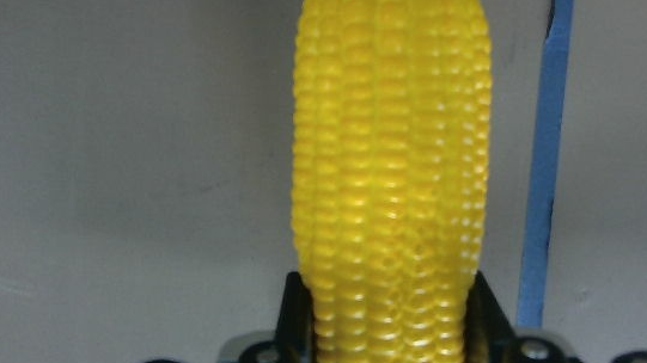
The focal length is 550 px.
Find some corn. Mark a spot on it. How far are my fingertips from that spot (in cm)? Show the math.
Where the fingertips would meet: pixel (382, 304), depth ≈ 16.0 cm
Corn: pixel (392, 71), depth ≈ 12.5 cm
Ahead = object depth − fingertip depth = 12.5 − 16.0 = -3.5 cm
Right of the fingertips ≈ 0.0 cm
Down from the fingertips ≈ -6.6 cm
Total distance = √(ahead² + right² + down²) = √((-3.5)² + 0.0² + (-6.6)²) = 7.5 cm
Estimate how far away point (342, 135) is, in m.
0.13
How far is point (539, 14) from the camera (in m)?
0.19
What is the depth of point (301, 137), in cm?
13.4
